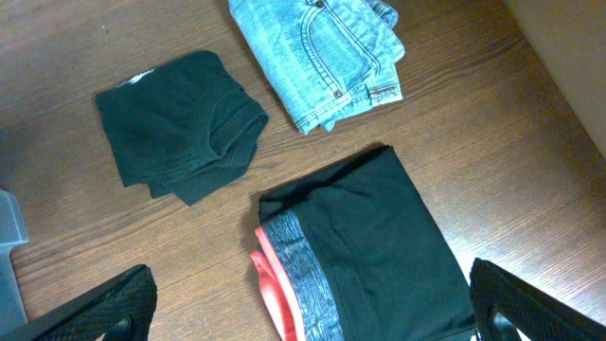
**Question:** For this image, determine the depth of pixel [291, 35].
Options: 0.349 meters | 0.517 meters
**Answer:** 0.349 meters

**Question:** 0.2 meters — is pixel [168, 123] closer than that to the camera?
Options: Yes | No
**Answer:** No

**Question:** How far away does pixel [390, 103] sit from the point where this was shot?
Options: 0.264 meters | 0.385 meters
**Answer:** 0.385 meters

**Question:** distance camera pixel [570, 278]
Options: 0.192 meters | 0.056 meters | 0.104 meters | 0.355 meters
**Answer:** 0.355 meters

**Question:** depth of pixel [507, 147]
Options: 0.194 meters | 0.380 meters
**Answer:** 0.380 meters

